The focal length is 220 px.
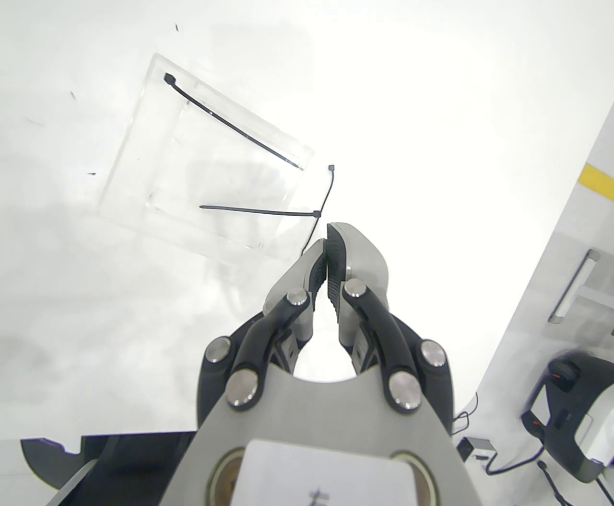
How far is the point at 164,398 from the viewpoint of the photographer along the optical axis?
0.648 feet

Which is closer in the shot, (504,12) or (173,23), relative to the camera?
(173,23)

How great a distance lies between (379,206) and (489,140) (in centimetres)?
12.6

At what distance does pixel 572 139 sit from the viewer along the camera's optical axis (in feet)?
0.740

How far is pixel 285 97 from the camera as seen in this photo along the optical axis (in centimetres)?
15.9

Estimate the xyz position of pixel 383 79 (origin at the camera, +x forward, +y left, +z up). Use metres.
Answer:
(0.171, -0.047, 0.126)

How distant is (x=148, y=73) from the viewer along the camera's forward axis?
0.455 feet

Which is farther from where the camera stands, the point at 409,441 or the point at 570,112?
the point at 570,112

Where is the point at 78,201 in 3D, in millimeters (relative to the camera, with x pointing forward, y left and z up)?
(147, 170, 25)

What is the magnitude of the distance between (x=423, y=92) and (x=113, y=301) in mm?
304

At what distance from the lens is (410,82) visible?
0.577ft

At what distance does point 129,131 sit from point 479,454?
2.317 metres

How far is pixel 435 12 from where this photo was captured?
0.166 m

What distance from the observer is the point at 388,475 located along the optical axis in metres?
0.045

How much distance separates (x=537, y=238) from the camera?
25.1cm

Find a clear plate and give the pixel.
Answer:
(144, 144)

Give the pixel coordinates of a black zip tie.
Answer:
(328, 189)

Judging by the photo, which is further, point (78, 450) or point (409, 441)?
point (78, 450)

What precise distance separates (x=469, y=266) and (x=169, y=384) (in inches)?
12.80
